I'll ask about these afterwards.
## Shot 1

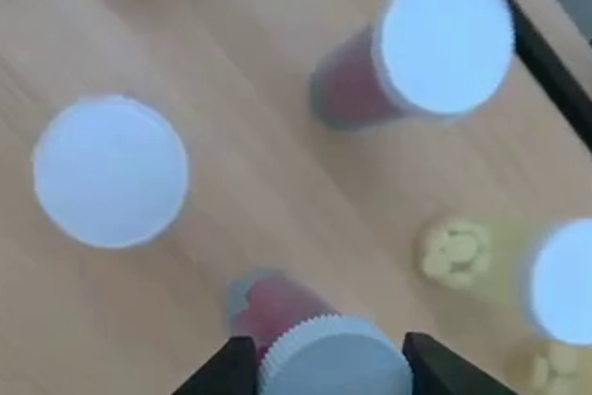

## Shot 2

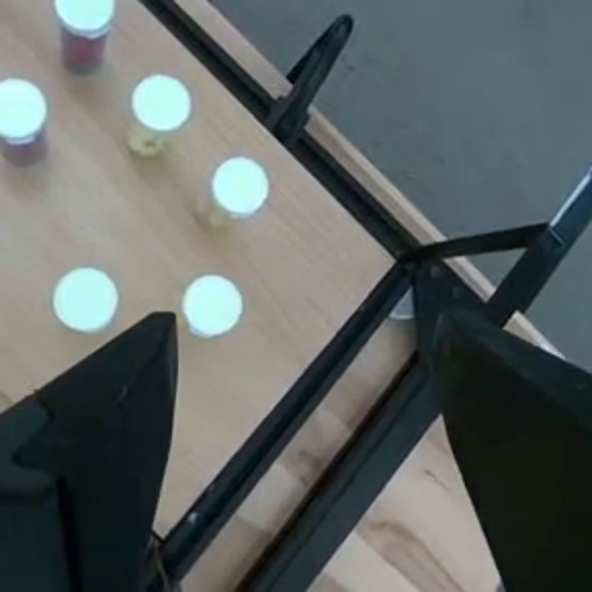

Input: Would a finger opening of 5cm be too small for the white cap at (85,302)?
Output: No
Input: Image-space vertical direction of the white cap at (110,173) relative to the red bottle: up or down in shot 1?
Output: Down
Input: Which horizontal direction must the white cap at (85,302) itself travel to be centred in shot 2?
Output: Right
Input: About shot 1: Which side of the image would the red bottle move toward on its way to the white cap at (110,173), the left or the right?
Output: Left
